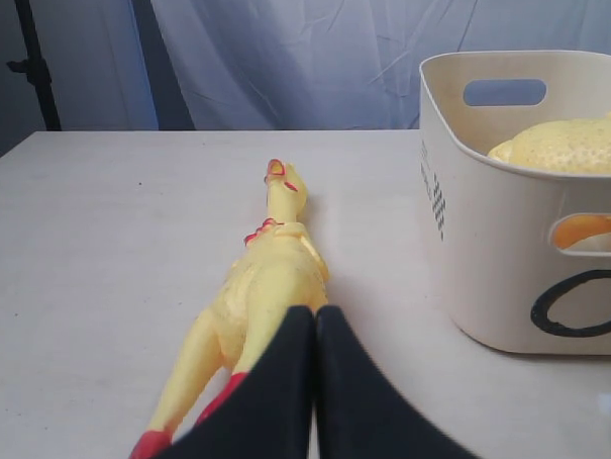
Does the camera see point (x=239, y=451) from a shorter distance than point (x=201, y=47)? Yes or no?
yes
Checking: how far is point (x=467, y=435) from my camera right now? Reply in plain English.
Looks like 0.302 m.
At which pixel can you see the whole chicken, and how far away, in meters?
(x=268, y=282), 0.303 m
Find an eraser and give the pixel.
This image doesn't seem to have an eraser in it.
